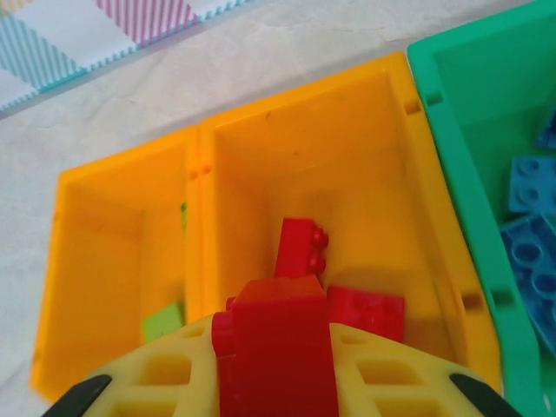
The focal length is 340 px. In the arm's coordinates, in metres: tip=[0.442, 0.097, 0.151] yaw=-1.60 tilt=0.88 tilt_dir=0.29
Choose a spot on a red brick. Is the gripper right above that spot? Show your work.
Red brick: pixel (278, 335)
Spot straight below the gripper: (356, 339)
Error right in the picture ~ 0.013 m, ignoring height (the point only appears left of the landing spot because of the viewpoint)
Error up in the picture ~ 0.000 m
Picture right, in the arm's axes = (cos(yaw), sin(yaw)) = (cos(-1.60), sin(-1.60)) = (-0.029, -1.000)
Picture up, in the arm's axes = (-sin(yaw), cos(yaw)) = (1.000, -0.029)
Move = error right * picture right + error up * picture up = 0.013 * (-0.029, -1.000) + 0.000 * (1.000, -0.029) = (0.000, -0.013) m
Goal = tip + move = (0.442, 0.097) + (0.000, -0.013) = (0.442, 0.084) m
Length of the move = sqrt(0.000**2 + (-0.013)**2) = 0.013 m
Lined up (within 0.02 m)? 0.013 < 0.02, so yes
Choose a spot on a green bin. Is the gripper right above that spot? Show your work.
Green bin: pixel (486, 88)
Spot straight below the gripper: (356, 339)
Error right in the picture ~ 0.089 m
Error up in the picture ~ 0.127 m
Picture right, in the arm's axes = (cos(yaw), sin(yaw)) = (cos(-1.60), sin(-1.60)) = (-0.029, -1.000)
Picture up, in the arm's axes = (-sin(yaw), cos(yaw)) = (1.000, -0.029)
Move = error right * picture right + error up * picture up = 0.089 * (-0.029, -1.000) + 0.127 * (1.000, -0.029) = (0.124, -0.093) m
Goal = tip + move = (0.442, 0.097) + (0.124, -0.093) = (0.566, 0.004) m
Length of the move = sqrt(0.124**2 + (-0.093)**2) = 0.155 m
Lined up (within 0.02 m)? 0.155 >= 0.02, so no
